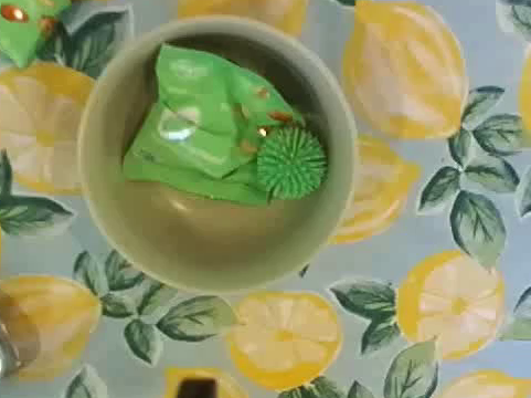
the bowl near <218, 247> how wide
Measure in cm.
14.4cm.

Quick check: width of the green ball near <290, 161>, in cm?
3.9cm.

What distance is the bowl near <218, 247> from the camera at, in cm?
47.9cm.

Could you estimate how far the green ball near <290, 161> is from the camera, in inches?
17.4in.

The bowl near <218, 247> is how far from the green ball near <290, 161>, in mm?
71mm.

